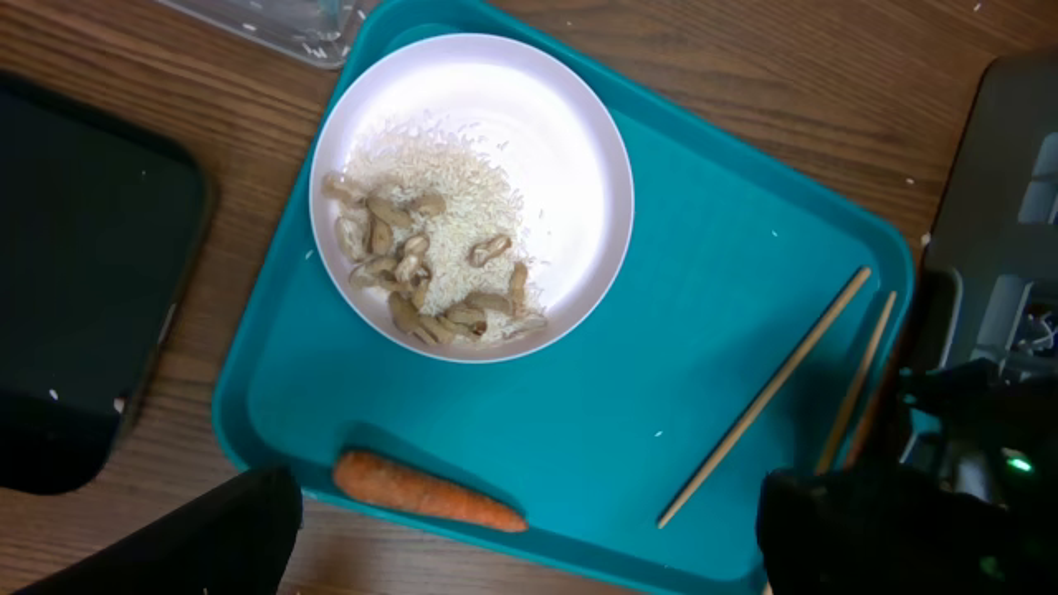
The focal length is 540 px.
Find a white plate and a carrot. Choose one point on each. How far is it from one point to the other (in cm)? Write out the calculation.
White plate: pixel (471, 80), depth ≈ 31.0 cm
Carrot: pixel (376, 480), depth ≈ 30.9 cm
Difference across the image ≈ 23.8 cm
Depth difference = 31.0 − 30.9 = 0.1 cm
Distance = √(difference across the image² + depth difference²) = √(23.8² + 0.1²) = 23.8 cm
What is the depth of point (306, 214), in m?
0.306
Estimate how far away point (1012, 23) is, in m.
0.399
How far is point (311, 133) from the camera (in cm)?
30.4
